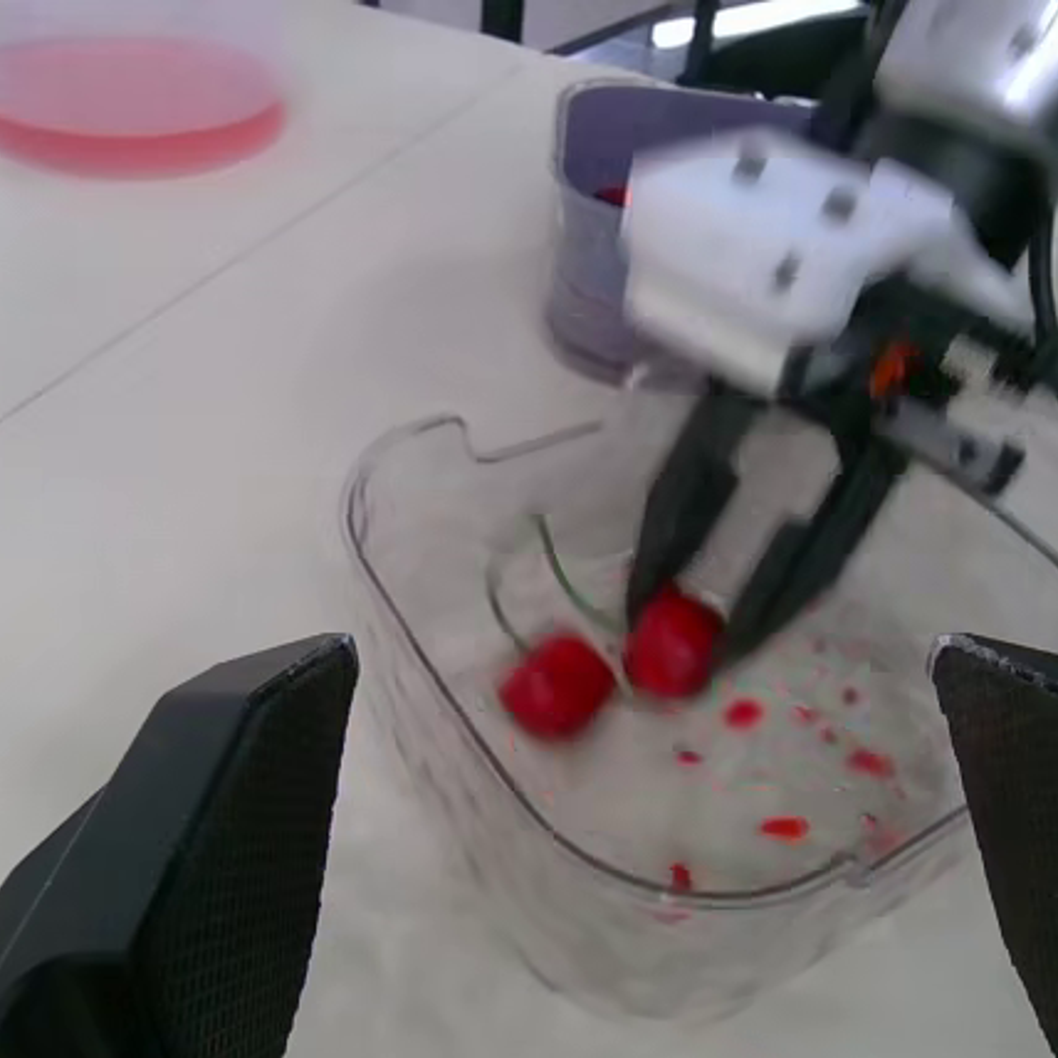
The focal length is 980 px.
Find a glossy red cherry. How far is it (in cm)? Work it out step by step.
Pixel: (557, 690)
Edge pixels: (520, 726), (596, 650)
Size in pixels = sqrt((596 - 520)**2 + (726 - 650)**2) = 107 px
Real size ~ 2.9 cm
Distance = focal length * real size / size in pixels = 980 * 2.9 / 107 = 26.6 cm
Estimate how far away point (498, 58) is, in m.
0.676
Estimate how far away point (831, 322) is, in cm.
15.9
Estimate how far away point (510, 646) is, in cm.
28.0
